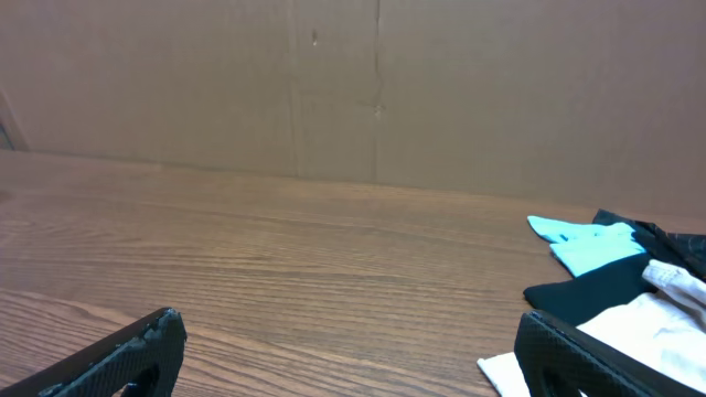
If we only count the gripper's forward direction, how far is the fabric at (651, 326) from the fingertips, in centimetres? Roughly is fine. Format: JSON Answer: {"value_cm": 16}
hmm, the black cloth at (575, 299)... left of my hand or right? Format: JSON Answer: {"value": "right"}
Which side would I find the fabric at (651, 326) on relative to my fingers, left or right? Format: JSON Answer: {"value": "right"}
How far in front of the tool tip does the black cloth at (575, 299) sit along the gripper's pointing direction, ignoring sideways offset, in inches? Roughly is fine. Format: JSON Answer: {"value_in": 8}
